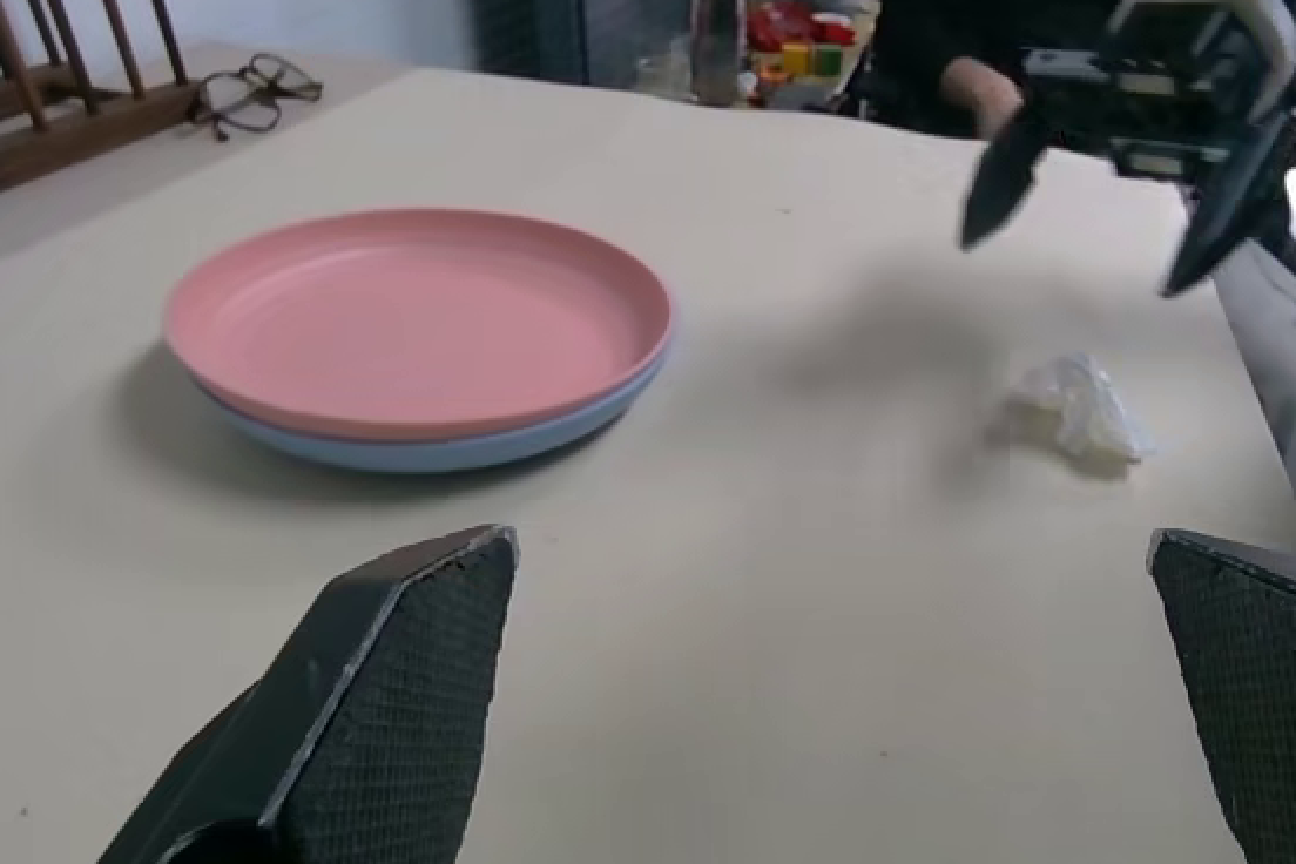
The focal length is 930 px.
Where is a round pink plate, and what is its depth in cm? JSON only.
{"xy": [405, 322], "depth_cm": 39.1}
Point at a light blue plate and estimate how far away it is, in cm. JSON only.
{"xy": [498, 449], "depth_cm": 30.5}
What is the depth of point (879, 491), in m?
0.33
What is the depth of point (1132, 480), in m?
0.35
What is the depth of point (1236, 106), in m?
0.32
